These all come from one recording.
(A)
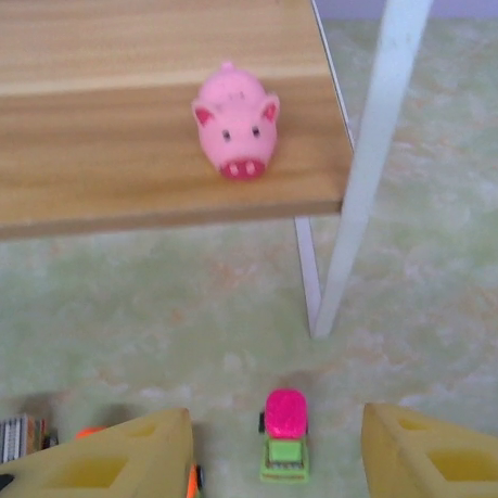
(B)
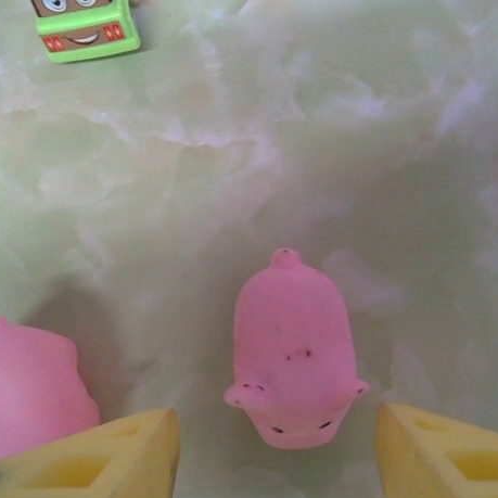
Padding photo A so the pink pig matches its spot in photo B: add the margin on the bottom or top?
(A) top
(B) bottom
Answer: A
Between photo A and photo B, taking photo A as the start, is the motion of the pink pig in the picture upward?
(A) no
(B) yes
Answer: A
